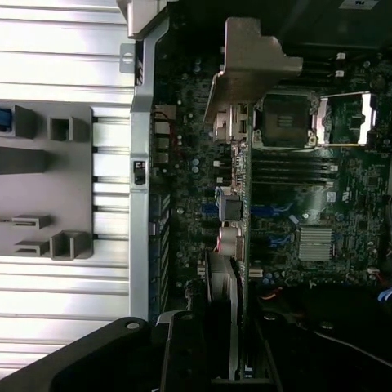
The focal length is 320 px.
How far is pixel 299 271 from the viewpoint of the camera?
429 mm

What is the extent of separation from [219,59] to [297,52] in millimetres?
97

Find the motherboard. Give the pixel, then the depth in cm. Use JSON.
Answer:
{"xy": [327, 197], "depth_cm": 41.7}

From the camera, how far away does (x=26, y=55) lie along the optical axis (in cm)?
42.5

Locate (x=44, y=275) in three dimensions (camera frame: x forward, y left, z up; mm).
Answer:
(456, 214, -113)

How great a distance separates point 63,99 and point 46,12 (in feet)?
0.361

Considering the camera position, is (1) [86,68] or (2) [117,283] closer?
(1) [86,68]

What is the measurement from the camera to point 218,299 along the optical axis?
5.04 inches

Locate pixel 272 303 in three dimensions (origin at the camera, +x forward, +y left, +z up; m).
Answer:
(0.396, -0.095, -0.134)

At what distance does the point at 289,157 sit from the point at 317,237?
0.112 metres

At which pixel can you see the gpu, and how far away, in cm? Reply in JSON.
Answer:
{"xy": [237, 244], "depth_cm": 14.4}

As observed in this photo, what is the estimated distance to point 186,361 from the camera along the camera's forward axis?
0.079 meters

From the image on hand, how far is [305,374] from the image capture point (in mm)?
74

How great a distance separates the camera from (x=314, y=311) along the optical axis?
35.0 cm

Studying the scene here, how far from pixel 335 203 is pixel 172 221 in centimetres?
21.6

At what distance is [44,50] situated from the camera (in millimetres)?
423

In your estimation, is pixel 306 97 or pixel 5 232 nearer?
pixel 306 97

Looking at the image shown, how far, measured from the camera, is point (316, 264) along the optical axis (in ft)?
1.404

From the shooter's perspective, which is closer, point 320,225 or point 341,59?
point 341,59
